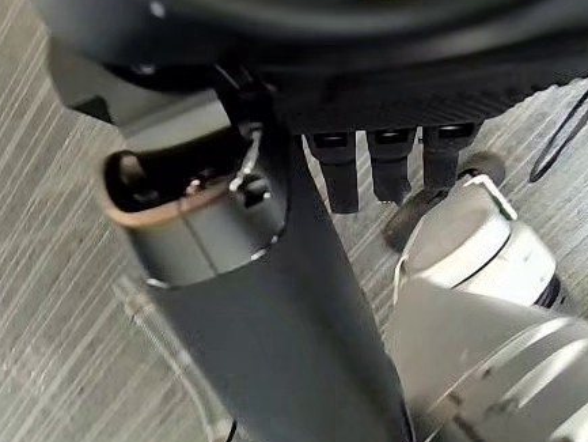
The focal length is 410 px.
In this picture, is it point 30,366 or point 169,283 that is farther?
point 30,366

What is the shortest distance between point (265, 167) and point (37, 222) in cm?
87.2

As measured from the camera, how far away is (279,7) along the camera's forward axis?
47mm

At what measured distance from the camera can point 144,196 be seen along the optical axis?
0.071 meters

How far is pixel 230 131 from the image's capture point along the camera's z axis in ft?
0.214

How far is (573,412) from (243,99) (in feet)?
0.448

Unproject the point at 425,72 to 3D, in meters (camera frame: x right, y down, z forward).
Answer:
(0.018, -0.021, 0.056)

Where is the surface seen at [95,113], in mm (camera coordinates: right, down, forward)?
(-31, -17, 70)

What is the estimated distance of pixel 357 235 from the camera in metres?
0.640

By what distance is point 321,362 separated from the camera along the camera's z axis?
0.086m

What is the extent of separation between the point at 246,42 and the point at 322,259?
43 mm

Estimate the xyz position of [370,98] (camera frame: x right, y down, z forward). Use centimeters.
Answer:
(1.2, -1.9, 6.5)

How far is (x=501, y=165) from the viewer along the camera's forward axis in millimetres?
554

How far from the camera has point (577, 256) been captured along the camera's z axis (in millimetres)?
550

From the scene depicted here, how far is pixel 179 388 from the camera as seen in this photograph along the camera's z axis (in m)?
0.770

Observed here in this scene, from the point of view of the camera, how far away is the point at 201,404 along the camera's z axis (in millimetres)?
757

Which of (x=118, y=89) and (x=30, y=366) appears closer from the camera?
(x=118, y=89)

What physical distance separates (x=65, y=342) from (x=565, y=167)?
0.918 m

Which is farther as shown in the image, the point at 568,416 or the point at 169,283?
the point at 568,416

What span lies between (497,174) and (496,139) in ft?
0.169

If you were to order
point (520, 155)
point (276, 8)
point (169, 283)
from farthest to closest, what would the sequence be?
point (520, 155) → point (169, 283) → point (276, 8)

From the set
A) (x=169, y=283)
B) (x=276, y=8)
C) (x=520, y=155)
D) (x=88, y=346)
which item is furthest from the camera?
(x=88, y=346)
